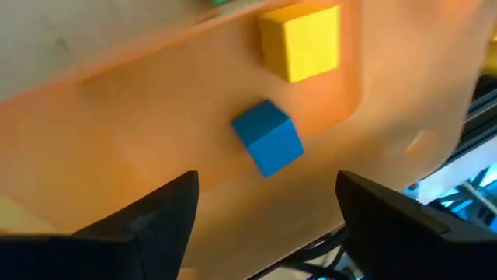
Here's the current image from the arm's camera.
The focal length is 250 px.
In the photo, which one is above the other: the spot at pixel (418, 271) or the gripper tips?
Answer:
The gripper tips
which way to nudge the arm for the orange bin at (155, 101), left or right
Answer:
Left
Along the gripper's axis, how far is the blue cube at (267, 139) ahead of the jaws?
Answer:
37 millimetres
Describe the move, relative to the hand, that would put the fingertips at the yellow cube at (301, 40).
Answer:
Right 14 millimetres, up 58 millimetres, forward 28 millimetres
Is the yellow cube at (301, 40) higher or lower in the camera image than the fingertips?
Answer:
Higher
